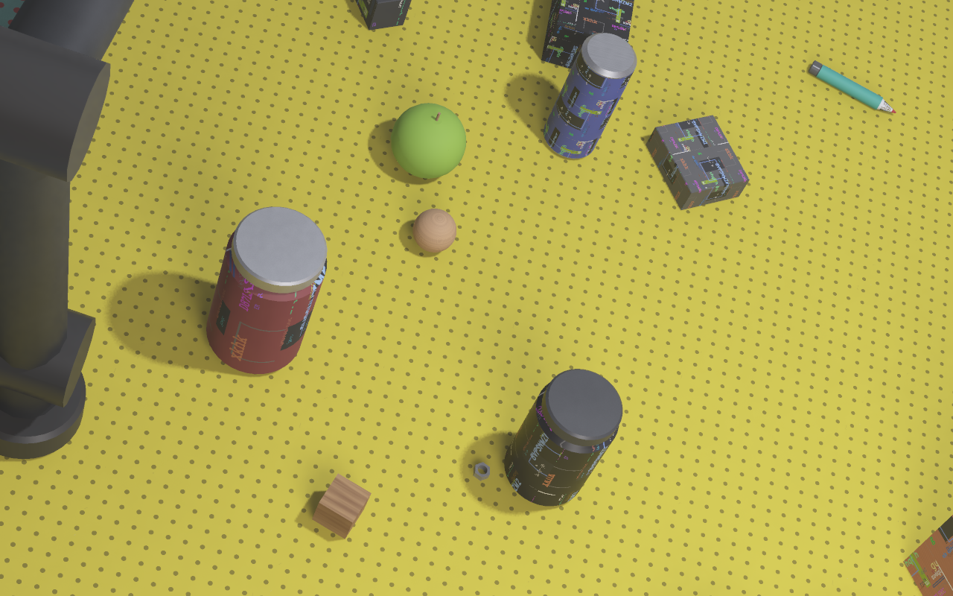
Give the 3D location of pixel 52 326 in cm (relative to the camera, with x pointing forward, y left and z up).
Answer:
(136.3, 30.6, -2.1)

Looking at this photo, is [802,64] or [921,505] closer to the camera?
[921,505]

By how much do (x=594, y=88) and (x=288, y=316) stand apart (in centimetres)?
38.8

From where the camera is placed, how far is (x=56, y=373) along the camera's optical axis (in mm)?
1427

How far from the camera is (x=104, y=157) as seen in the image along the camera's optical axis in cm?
169.1

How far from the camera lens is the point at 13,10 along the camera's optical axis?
252.2cm

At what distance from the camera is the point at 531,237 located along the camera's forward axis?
176.5 centimetres

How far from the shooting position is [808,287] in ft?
5.959

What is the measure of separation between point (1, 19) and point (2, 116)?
152.7 cm

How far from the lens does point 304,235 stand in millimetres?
1525

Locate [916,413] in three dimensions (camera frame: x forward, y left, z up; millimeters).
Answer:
(1769, -411, -108)

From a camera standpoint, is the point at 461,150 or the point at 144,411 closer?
the point at 144,411

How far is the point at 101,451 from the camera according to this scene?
1.539m

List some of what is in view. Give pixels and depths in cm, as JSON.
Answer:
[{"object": "nut", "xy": [482, 467], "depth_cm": 161.7}, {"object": "jar", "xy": [266, 290], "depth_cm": 150.3}]

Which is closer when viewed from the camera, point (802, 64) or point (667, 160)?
point (667, 160)

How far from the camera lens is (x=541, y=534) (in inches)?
63.04

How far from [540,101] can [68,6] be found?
31.80 inches

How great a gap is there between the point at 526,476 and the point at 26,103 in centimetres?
66.3
